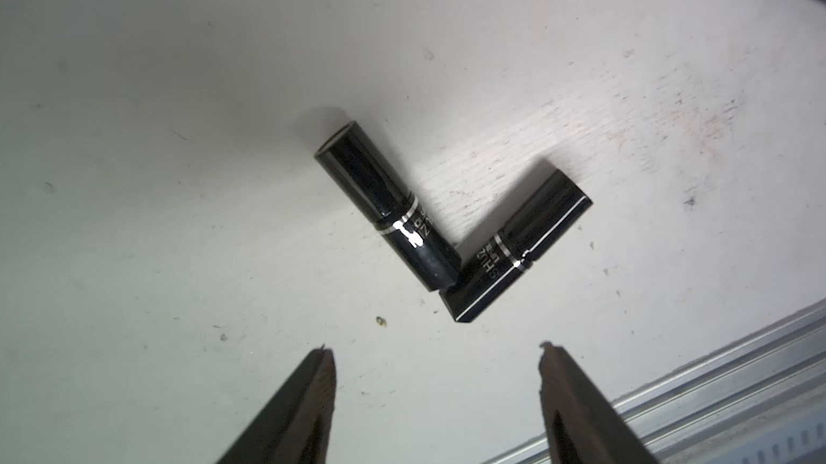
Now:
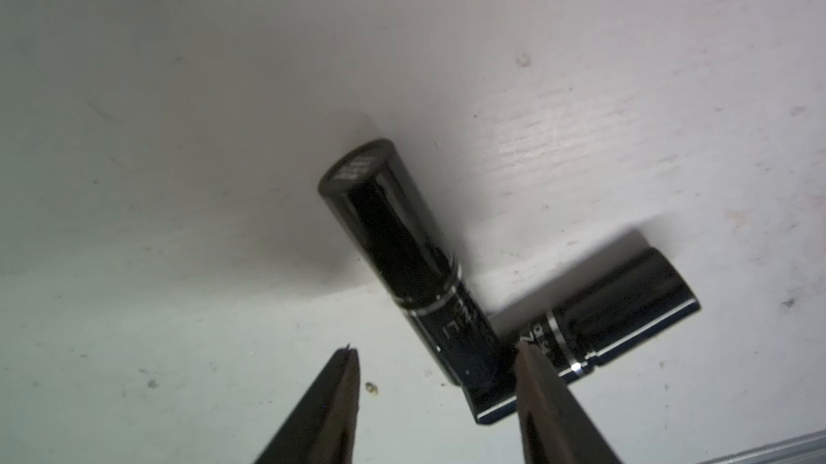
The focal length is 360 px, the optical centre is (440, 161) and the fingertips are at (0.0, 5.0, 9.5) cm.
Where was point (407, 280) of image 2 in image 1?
[378, 207]
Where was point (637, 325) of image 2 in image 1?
[552, 223]
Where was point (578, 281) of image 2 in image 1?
[512, 206]
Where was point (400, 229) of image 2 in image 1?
[371, 176]
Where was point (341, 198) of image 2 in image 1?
[328, 158]
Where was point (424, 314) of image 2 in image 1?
[393, 230]
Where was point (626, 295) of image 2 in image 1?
[541, 204]
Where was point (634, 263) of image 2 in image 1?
[545, 183]
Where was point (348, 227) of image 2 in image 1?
[336, 178]
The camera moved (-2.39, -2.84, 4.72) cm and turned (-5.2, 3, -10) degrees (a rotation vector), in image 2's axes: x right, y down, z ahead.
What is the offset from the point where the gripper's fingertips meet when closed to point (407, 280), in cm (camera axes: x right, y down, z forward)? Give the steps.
Match in image 1: (378, 207)
Lens distortion: small
Corrected for the turn = (378, 207) rotated by (5.2, -3, 10) degrees = (355, 161)
Parallax in y = 161 - 280 = -119 px
Pixels from centre = 161 - 161 = 0 px
Depth = (focal length * move down - pixels from centre * move ahead) / parallax = (360 * (-2.84) - 0 * 4.72) / (-119) = (-1022.4 - 0) / (-119) = -1022.4 / (-119) = 8.6 cm
Right of the camera = (x - centre x) * depth / focal length = (407 - 440) * 8.6 / 360 = -0.8 cm
Down from the camera = (y - centre y) * depth / focal length = (280 - 161) * 8.6 / 360 = 2.8 cm
From the fingertips = (right, down, depth) - fingertips = (-0.8, 2.8, 8.6) - (0.0, 5.0, 9.5) = (-0.8, -2.2, -0.9) cm
Would closing now pinch that exact spot? no
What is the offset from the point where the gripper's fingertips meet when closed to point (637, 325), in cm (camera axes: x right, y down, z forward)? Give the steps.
Match in image 1: (552, 223)
Lens distortion: small
Corrected for the turn = (552, 223) rotated by (5.2, -3, 10) degrees = (521, 206)
Parallax in y = 206 - 325 = -119 px
Pixels from centre = 206 - 161 = 45 px
Depth = (focal length * move down - pixels from centre * move ahead) / parallax = (360 * (-2.84) - 45 * 4.72) / (-119) = (-1022.4 - 212.4) / (-119) = -1234.8 / (-119) = 10.4 cm
Right of the camera: about 5.8 cm
Down from the camera: about 4.4 cm
From the fingertips = (right, down, depth) - fingertips = (5.8, 4.4, 10.4) - (0.0, 5.0, 9.5) = (5.8, -0.6, 0.9) cm
Would closing now pinch that exact spot? no
